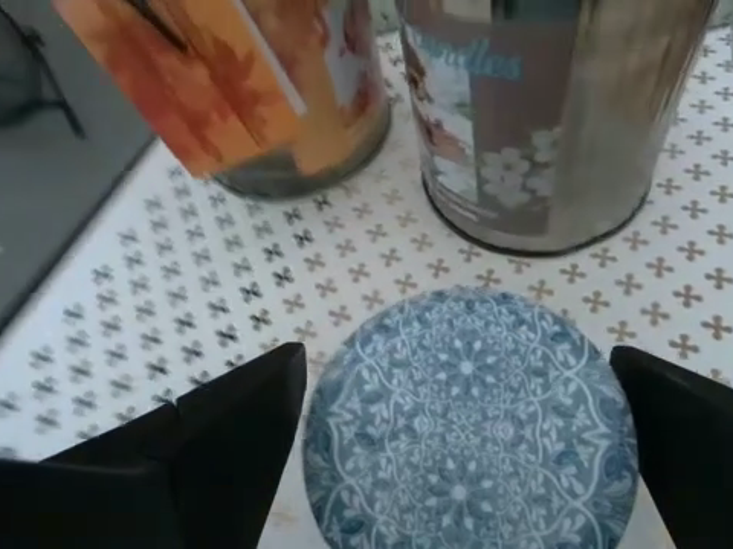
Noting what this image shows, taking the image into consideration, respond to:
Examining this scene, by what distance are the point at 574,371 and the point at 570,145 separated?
5.4 cm

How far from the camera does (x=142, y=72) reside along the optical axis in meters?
0.123

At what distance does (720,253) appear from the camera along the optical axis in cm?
13.8

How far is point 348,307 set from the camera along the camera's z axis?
0.510ft

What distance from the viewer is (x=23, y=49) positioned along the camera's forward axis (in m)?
1.845

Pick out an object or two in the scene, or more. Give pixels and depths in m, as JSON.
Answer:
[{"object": "blue disc", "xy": [469, 400], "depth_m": 0.092}]

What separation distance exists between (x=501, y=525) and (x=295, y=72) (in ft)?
0.404

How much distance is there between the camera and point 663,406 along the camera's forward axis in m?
0.082

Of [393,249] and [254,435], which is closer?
[254,435]

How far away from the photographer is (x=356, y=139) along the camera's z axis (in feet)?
0.567

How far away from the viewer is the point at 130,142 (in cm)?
184.7

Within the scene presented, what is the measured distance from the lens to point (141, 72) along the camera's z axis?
0.404 feet

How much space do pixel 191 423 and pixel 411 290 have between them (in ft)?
0.309

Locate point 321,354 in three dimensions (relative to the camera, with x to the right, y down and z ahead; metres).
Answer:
(-0.013, 0.024, 0.149)

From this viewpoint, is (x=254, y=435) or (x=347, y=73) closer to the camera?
(x=254, y=435)

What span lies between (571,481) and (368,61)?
13.6cm

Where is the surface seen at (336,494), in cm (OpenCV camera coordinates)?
(-0.5, 3.9, 8.8)
